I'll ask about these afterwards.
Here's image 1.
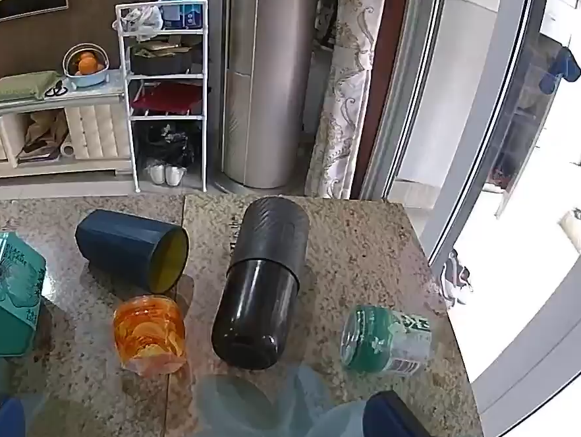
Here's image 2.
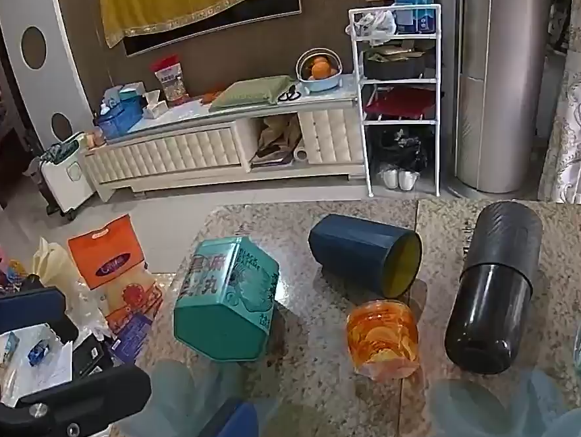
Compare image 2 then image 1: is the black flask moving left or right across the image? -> Left.
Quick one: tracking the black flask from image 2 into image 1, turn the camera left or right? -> Left.
